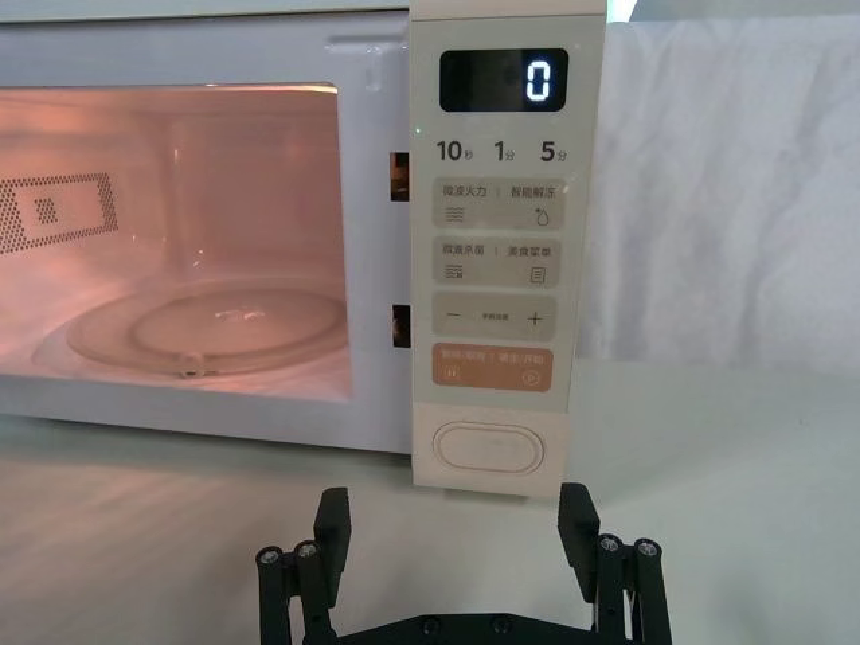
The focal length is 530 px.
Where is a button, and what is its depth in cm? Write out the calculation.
Position in the image: (464, 444)
Opposite edges: (434, 442), (543, 452)
Apparent size = sqrt((543 - 434)^2 + (452 - 442)^2) = 109 px
Actual size ≈ 5.7 cm
Depth = focal length * actual size / apparent size = 530 * 5.7 / 109 = 27.7 cm
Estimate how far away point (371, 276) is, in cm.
25.7
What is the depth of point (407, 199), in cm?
24.3
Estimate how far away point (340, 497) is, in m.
0.168
